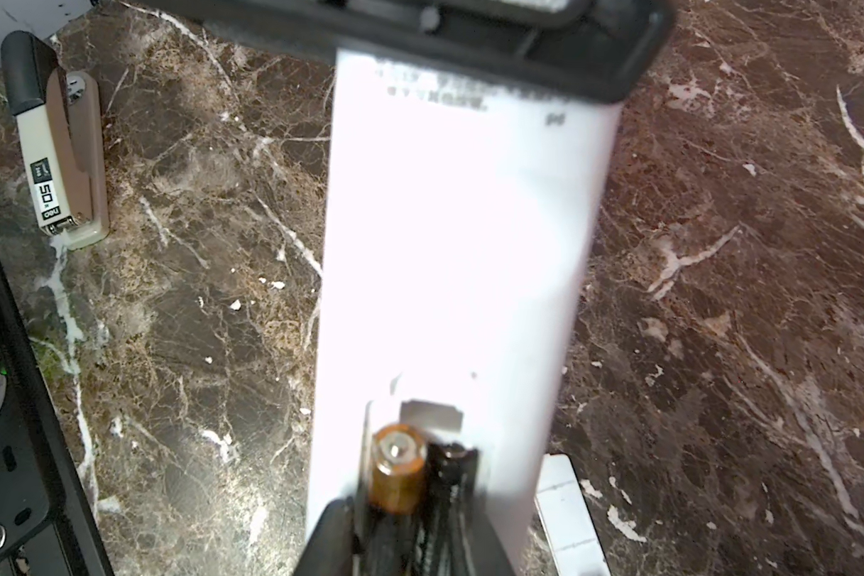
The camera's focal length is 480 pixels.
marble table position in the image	x=829, y=251
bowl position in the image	can't see any bowl
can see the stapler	yes
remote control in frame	yes
